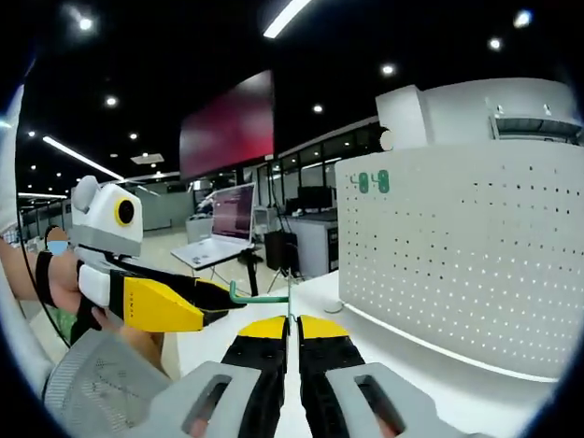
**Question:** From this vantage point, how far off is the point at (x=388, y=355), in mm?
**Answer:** 270

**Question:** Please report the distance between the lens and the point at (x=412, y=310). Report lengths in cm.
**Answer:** 30.1

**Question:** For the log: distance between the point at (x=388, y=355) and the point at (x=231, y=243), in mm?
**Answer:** 714

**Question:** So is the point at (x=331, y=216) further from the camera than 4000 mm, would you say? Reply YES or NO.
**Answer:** NO

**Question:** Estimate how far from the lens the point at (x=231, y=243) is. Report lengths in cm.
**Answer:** 81.3

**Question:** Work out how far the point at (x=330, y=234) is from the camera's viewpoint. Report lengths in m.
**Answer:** 2.295

